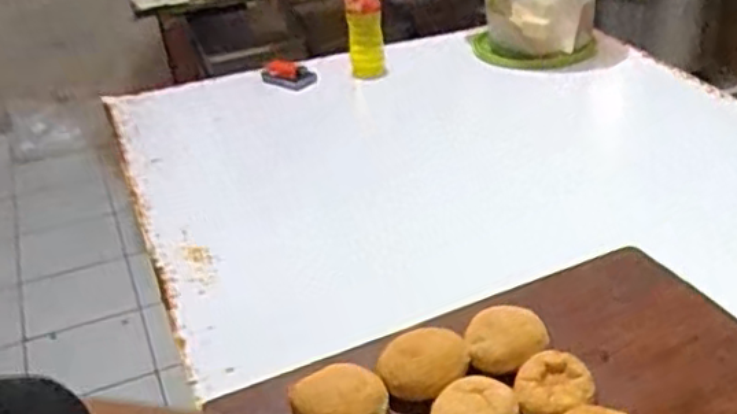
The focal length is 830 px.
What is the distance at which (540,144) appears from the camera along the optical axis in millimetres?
1754

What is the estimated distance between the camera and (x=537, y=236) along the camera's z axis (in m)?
1.885

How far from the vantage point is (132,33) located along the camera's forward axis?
2836 mm

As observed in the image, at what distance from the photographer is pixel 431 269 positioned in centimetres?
191.1

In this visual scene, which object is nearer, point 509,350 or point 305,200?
point 509,350

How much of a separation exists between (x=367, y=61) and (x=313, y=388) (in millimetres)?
910

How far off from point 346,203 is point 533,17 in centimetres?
56.2

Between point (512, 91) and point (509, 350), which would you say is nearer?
point (509, 350)

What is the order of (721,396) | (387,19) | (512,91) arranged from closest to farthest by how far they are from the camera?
(721,396)
(512,91)
(387,19)

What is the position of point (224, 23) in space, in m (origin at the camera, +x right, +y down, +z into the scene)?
(-0.418, -0.540, 2.566)

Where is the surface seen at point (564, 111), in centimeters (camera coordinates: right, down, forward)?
(39.4, -19.2, 164.6)

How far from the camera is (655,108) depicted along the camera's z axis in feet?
5.017

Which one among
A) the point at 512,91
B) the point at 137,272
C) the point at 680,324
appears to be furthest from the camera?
the point at 137,272

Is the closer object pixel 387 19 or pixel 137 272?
pixel 387 19

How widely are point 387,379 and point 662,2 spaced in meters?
2.041

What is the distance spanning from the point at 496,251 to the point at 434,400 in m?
1.120

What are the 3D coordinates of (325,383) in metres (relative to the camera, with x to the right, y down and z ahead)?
(-0.041, 0.173, 0.823)

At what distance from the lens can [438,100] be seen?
5.685ft

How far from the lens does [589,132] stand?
166.4 centimetres

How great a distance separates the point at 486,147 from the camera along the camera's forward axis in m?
1.805

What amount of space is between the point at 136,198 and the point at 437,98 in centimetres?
71.9

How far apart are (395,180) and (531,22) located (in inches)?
17.89

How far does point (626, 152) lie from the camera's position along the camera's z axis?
64.35 inches
